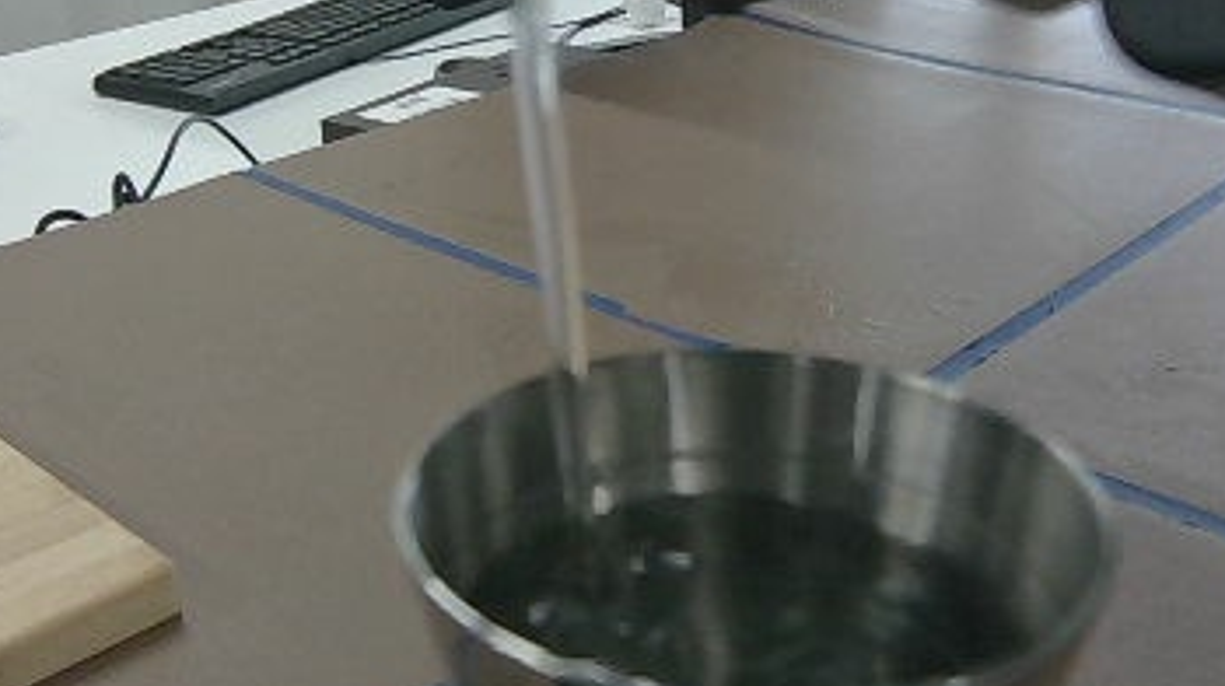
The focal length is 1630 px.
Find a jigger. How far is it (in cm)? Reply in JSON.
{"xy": [757, 603], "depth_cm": 15.7}
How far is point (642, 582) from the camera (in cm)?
15.7
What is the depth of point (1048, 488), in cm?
14.7
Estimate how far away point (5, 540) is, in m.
0.482
